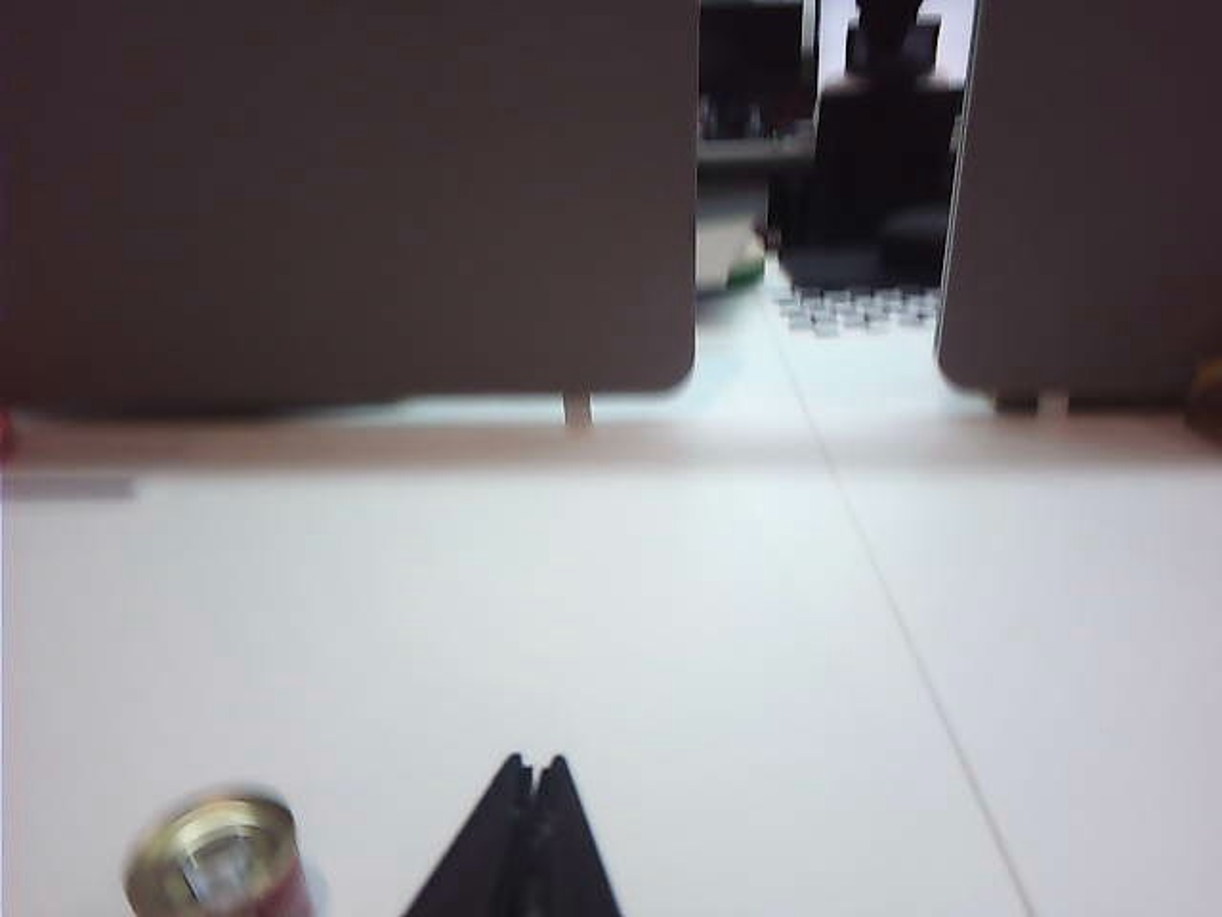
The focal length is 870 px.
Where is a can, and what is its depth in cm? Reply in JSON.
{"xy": [222, 858], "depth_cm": 29.3}
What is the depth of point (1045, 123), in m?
0.64
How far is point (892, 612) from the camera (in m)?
0.48
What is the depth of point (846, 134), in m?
2.81
